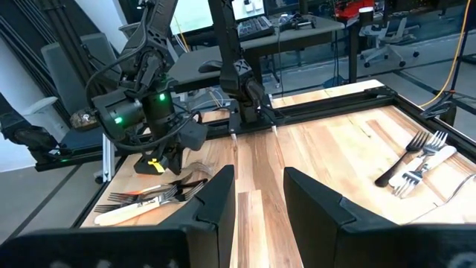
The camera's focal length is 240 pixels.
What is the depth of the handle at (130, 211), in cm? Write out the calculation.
Actual span ≈ 12.5 cm
Opposite edges: (95, 223), (158, 202)
Span in pixels = sqrt((158 - 95)^2 + (223 - 202)^2) = 66 px
Distance from the camera = focal length * actual span / span in pixels = 240 * 12.5 / 66 = 45.5 cm
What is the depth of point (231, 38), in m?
0.53
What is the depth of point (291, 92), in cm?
289.8
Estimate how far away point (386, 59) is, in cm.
318.4
